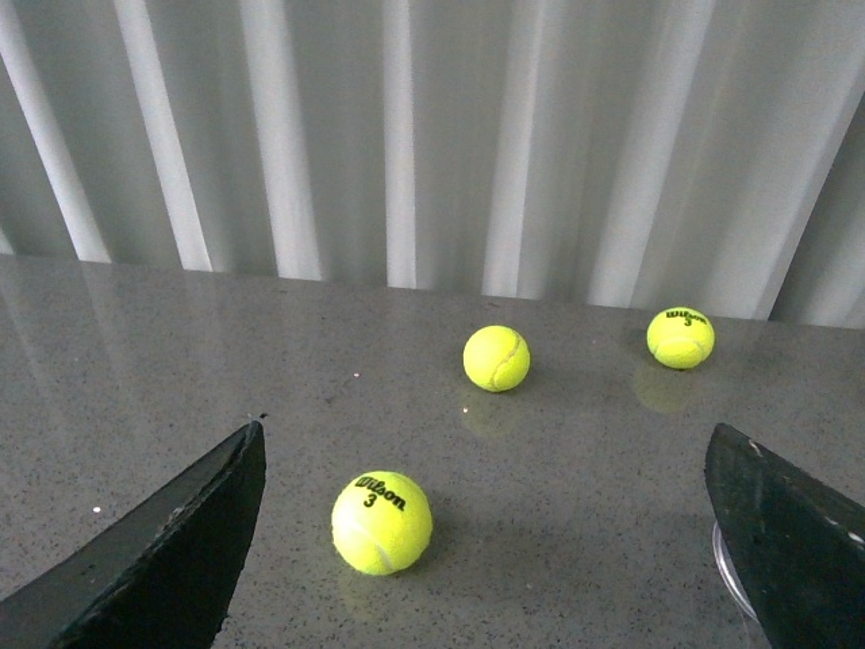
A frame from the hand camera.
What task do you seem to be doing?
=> I seem to be getting ready to pick up tennis balls, as my open gripper is facing them, though the photo alone doesn't confirm it.
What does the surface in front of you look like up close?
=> It is a dark grey surface covered in fine speckles.
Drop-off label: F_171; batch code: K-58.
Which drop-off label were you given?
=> The drop-off label I was given is F_171.
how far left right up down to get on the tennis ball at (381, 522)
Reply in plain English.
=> Lining up the fingers on the tennis ball at (381, 522) means moving them 1.6 inches left and 8.3 inches down.
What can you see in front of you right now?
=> I can see three yellow-green tennis balls, a dark speckled surface, a pale ridged backdrop, part of a shiny metal rim, and two dark gripper fingers.
